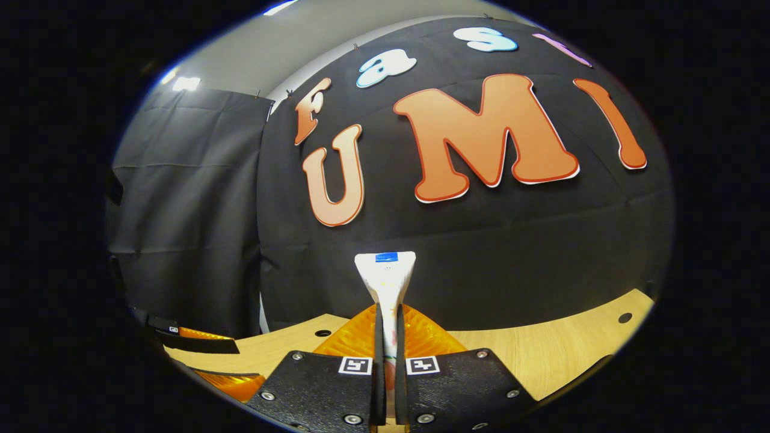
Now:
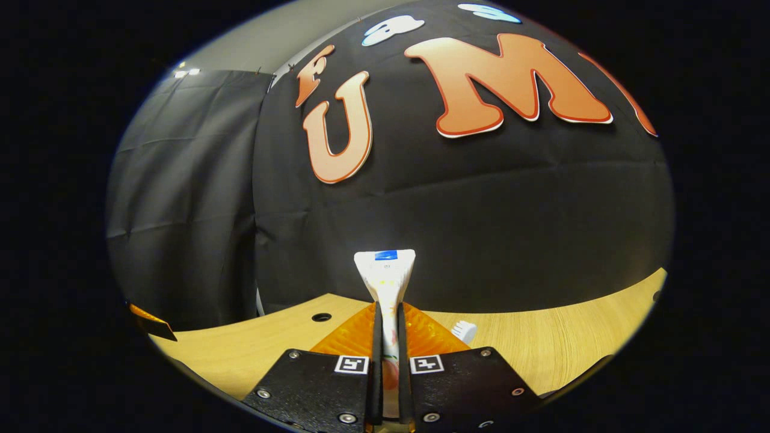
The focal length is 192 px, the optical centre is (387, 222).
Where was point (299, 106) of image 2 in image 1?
[298, 145]
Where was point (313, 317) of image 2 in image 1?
[314, 333]
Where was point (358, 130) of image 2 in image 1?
[352, 184]
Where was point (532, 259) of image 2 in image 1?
[487, 294]
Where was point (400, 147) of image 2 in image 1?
[387, 205]
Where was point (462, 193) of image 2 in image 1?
[433, 245]
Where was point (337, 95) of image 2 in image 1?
[333, 144]
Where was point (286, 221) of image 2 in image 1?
[288, 252]
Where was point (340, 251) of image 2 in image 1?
[337, 281]
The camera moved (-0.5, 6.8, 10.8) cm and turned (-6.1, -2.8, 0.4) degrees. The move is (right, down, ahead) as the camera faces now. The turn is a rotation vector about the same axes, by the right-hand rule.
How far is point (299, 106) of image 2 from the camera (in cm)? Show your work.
Match in image 1: (298, 145)
Lens distortion: too large to triangulate
Estimated depth ≈ 54.1 cm
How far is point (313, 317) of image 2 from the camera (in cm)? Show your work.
Match in image 1: (314, 333)
Lens distortion: too large to triangulate
Estimated depth ≈ 39.9 cm
